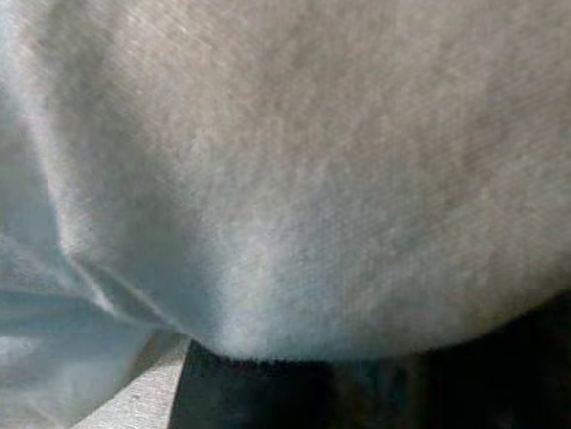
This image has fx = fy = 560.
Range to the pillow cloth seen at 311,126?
2.0 inches
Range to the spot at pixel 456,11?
1.9 inches
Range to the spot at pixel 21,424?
5.1 inches
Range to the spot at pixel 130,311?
2.7 inches
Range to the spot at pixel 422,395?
2.6 inches
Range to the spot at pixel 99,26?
2.1 inches
